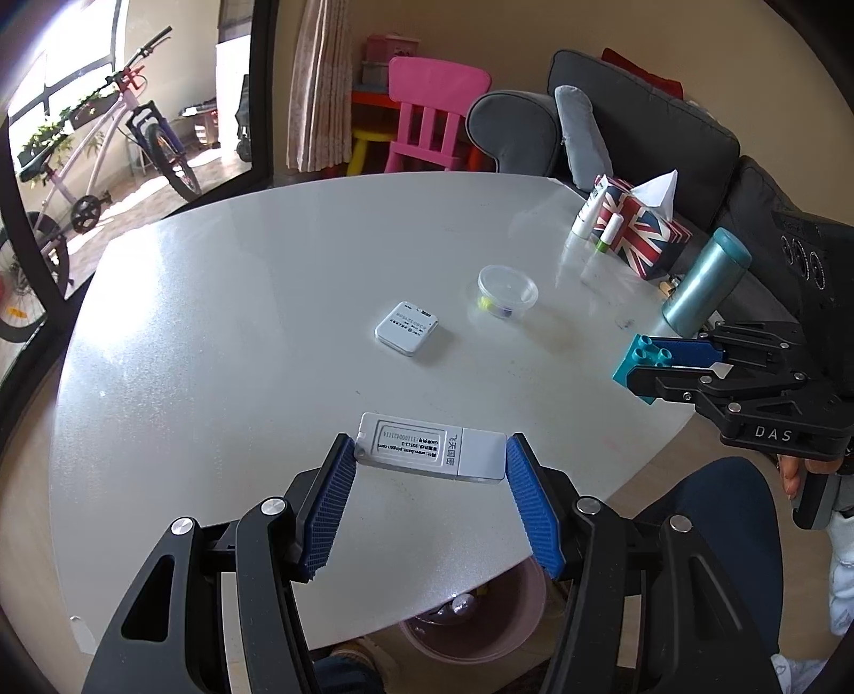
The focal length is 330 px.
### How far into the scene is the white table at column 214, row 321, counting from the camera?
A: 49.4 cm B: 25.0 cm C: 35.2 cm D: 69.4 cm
B

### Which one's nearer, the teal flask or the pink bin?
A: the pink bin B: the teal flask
B

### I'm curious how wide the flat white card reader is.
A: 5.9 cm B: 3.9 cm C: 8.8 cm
B

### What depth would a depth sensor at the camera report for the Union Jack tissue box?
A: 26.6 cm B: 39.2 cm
B

